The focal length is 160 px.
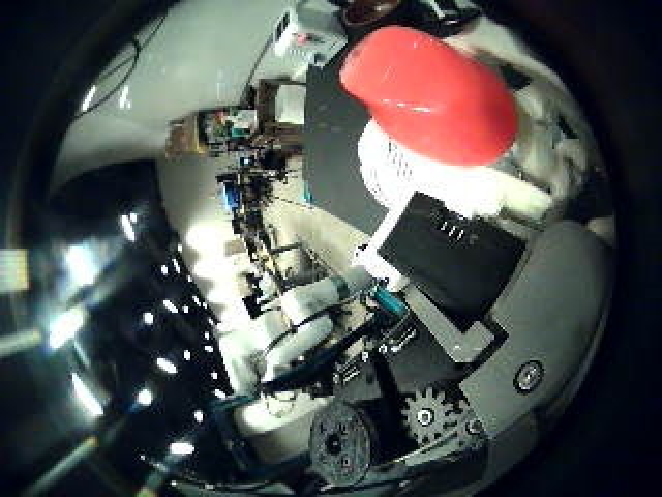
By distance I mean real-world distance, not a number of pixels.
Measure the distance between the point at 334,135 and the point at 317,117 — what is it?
0.14 metres

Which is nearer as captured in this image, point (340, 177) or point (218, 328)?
point (340, 177)

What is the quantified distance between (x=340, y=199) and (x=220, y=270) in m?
6.52

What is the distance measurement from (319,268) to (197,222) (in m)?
4.88

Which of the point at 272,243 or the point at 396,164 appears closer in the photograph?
the point at 396,164

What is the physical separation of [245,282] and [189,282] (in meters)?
2.44

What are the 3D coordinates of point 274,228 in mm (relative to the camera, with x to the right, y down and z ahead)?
(-1565, -480, 4356)

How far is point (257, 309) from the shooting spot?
80.36 inches

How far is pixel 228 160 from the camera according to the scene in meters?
4.04

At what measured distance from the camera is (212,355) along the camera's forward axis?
13.732 ft

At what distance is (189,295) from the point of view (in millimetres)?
4441

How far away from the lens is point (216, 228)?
4.74 m

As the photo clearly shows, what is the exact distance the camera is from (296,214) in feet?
9.11

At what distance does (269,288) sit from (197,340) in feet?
16.71

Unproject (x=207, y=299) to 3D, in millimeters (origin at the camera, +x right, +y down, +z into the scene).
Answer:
(-5165, 2296, 5466)

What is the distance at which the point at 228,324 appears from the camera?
556.6 centimetres

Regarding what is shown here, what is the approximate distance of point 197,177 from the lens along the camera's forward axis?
147.83 inches

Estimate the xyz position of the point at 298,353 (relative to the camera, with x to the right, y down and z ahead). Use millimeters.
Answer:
(-73, 265, 338)

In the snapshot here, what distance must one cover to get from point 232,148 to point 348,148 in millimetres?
3971

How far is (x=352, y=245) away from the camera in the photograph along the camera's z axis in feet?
5.64

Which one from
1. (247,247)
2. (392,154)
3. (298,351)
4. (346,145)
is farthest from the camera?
(247,247)

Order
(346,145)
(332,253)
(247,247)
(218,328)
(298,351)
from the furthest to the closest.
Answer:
(218,328) → (247,247) → (332,253) → (346,145) → (298,351)

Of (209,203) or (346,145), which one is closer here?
(346,145)
